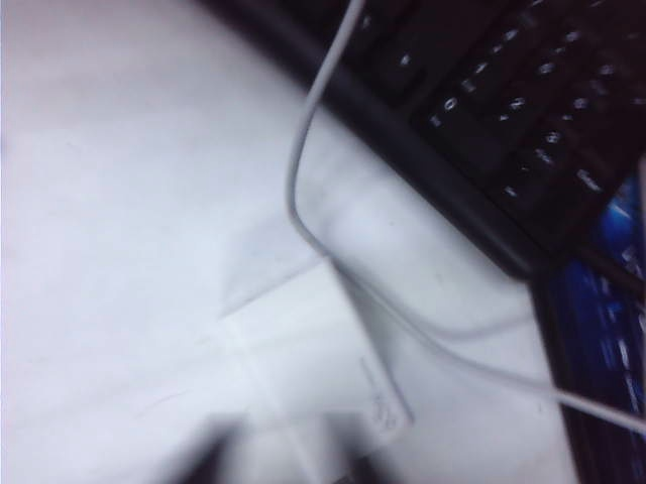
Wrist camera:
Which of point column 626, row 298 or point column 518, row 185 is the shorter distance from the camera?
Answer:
Point column 518, row 185.
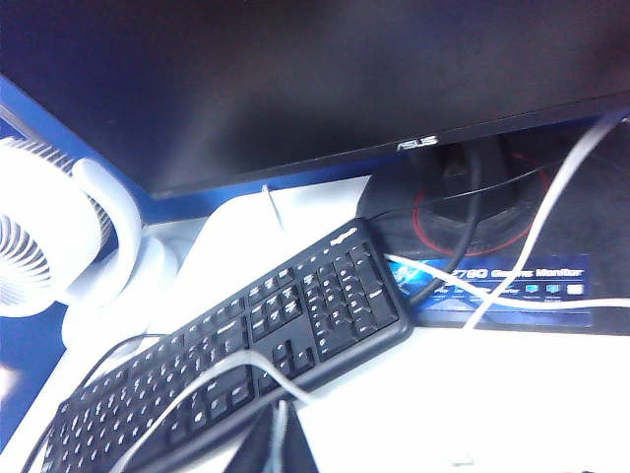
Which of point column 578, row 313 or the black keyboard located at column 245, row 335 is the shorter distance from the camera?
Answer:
Point column 578, row 313.
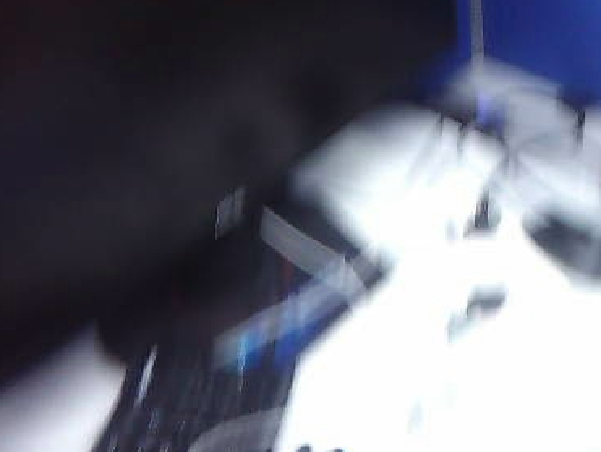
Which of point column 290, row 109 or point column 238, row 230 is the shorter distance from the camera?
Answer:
Point column 290, row 109.
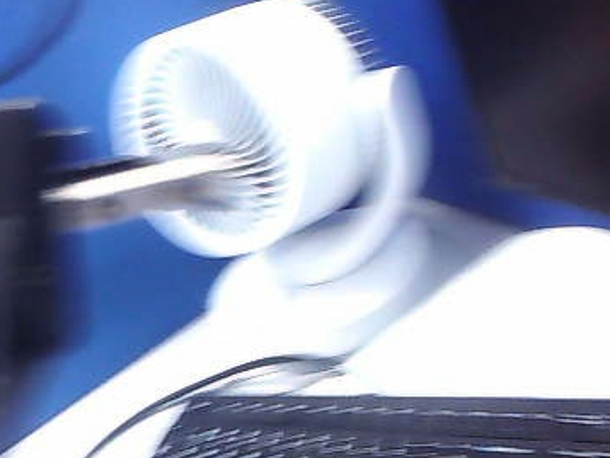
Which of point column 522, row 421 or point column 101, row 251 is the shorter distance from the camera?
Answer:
Point column 522, row 421.
